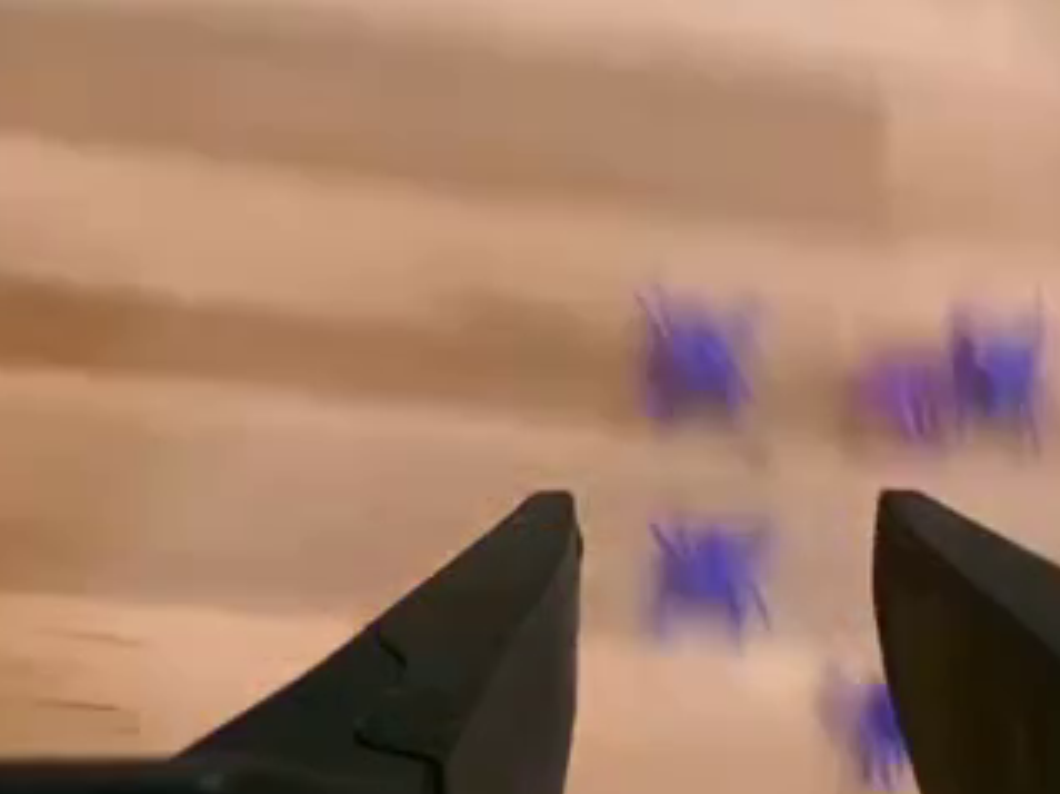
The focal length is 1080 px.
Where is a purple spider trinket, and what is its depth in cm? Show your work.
Pixel: (711, 552)
Endpoints: (655, 580), (758, 580)
Size in pixels = 758 - 655 = 103 px
Actual size ≈ 2.2 cm
Distance = focal length * actual size / size in pixels = 1080 * 2.2 / 103 = 23.1 cm
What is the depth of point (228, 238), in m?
0.216
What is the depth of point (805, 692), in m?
0.228
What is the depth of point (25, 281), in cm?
21.1
